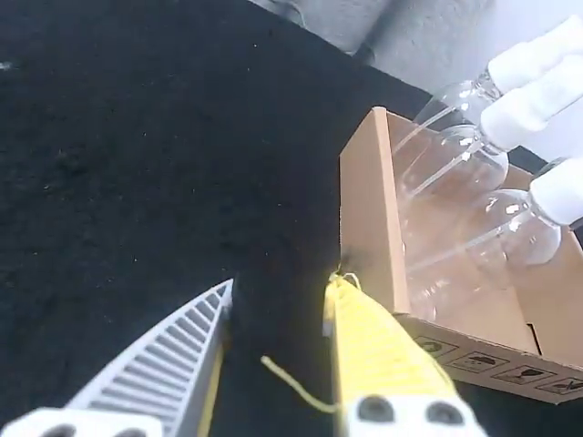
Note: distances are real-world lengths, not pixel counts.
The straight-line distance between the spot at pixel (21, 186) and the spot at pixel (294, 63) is 234 mm.
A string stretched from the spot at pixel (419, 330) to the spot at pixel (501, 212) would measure 65 mm.
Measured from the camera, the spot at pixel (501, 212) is 188 mm away.
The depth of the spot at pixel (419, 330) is 189 mm.
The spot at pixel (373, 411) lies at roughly 79 mm from the camera.
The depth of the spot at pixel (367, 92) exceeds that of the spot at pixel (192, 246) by 154 mm.
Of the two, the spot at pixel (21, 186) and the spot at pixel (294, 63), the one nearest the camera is the spot at pixel (21, 186).
